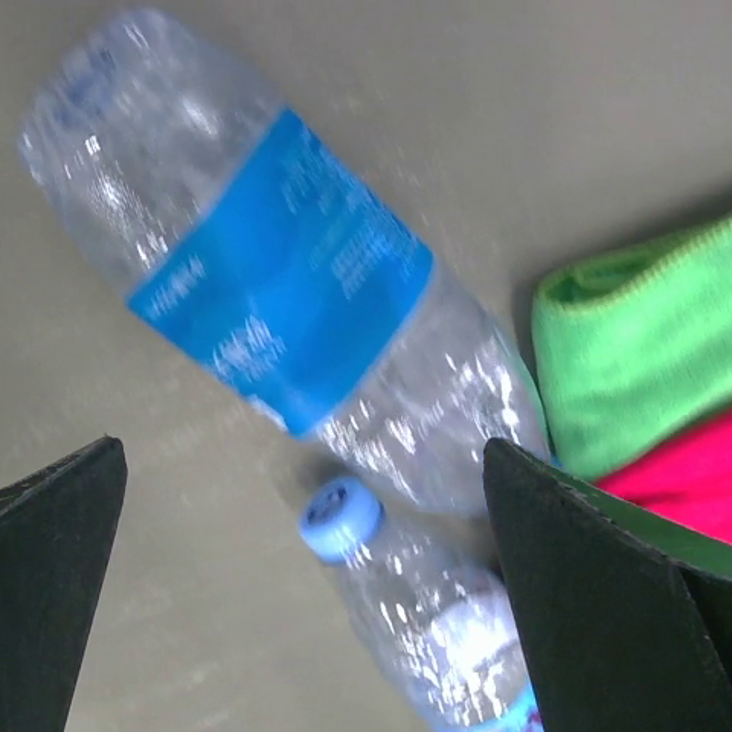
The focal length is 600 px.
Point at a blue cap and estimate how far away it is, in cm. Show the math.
Pixel: (340, 519)
Edge pixels: (311, 548), (368, 491)
Apparent size = √((368 - 311)² + (548 - 491)²) = 81 px
Physical size ≈ 3.0 cm
Distance from the camera = focal length · physical size / apparent size = 600 · 3.0 / 81 = 22.2 cm
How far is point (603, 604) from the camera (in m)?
0.089
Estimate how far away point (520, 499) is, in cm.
12.3
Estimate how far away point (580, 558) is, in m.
0.096
